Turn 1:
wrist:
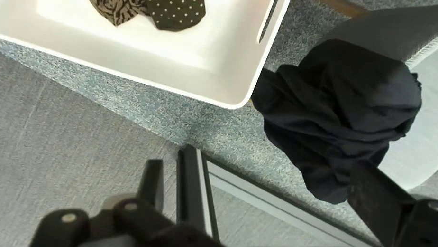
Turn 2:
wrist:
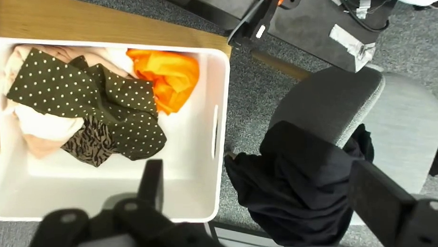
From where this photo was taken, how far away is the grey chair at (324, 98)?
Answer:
779 mm
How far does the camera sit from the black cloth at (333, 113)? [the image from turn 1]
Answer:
535 mm
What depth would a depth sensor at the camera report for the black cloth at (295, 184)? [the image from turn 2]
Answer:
621 mm
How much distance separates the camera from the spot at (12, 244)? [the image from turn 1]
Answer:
1536 mm
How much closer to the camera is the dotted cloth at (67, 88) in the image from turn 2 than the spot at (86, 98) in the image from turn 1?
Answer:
756 mm
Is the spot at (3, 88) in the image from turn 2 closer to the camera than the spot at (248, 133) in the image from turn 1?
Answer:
yes
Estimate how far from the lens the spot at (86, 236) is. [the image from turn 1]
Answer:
100 mm
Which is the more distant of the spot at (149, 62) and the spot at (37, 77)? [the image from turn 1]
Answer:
the spot at (37, 77)
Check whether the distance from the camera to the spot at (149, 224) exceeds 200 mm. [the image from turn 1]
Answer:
no
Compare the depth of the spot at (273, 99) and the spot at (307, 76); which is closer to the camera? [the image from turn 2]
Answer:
the spot at (307, 76)
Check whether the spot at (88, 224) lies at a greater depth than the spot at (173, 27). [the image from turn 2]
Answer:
no
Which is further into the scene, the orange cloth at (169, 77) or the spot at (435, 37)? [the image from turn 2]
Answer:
the spot at (435, 37)
